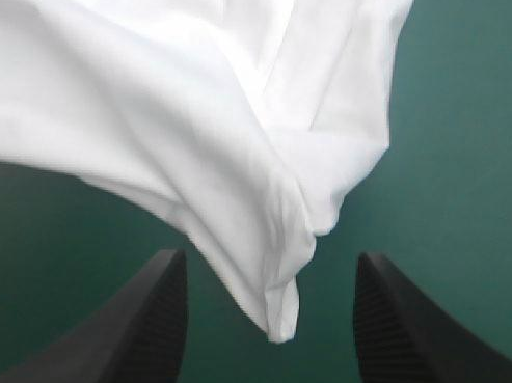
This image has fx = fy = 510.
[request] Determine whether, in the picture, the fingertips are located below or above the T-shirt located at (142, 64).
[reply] Below
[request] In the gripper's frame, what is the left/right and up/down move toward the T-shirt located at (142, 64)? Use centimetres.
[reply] Left 6.0cm / up 2.6cm
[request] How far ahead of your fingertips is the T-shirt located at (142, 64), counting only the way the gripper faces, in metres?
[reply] Approximately 0.144m
